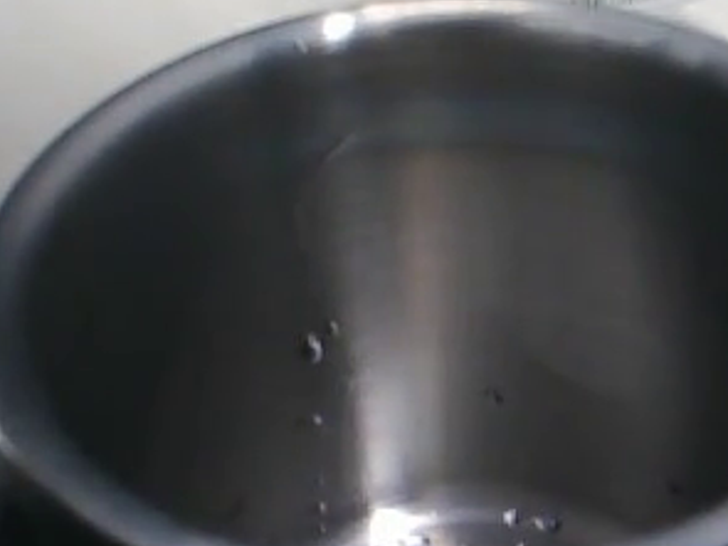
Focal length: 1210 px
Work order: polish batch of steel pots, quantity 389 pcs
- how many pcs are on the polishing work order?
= The work order lists 389 pcs.
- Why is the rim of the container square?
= It isn't square, the rim is round.
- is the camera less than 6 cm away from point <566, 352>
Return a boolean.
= false
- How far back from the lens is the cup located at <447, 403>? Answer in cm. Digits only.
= 15.2
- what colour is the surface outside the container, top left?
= It's a pale off-white or light grey.
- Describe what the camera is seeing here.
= A close, slightly blurry view into a round, shiny metal container with small droplets on its inner wall and bright reflections, set against a pale background.
